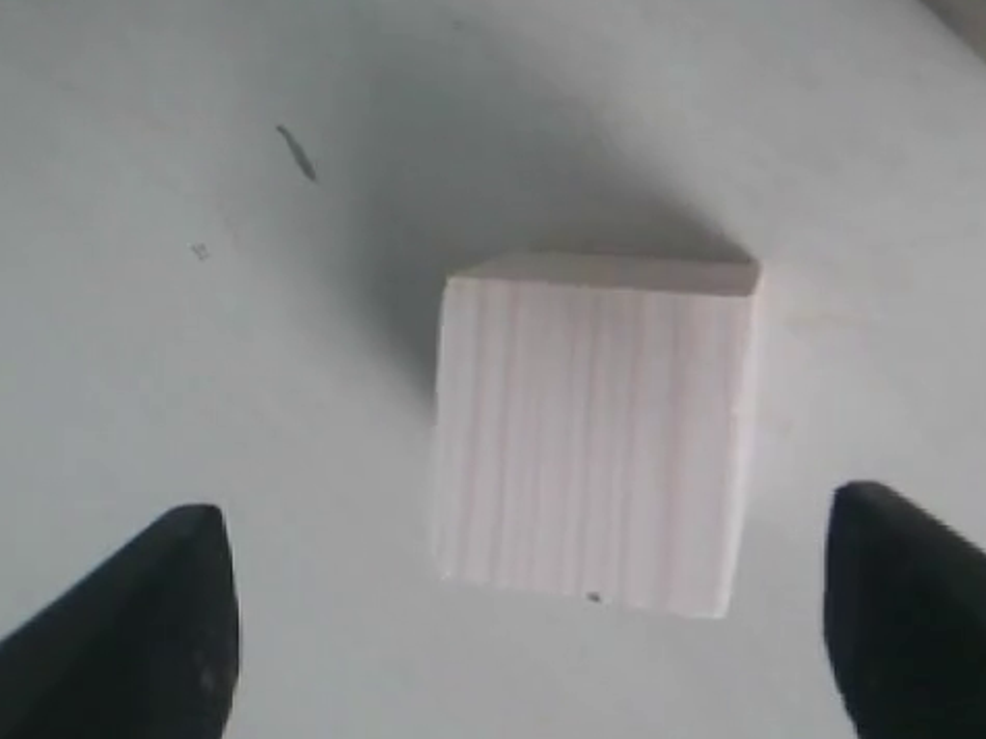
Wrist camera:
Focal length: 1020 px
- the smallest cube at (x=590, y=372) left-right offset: Right by 1.1 cm
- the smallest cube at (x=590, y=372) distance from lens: 15.8 cm
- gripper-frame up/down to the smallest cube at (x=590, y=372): Up by 0.6 cm
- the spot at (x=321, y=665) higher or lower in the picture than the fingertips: Lower
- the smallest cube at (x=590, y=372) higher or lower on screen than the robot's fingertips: Higher
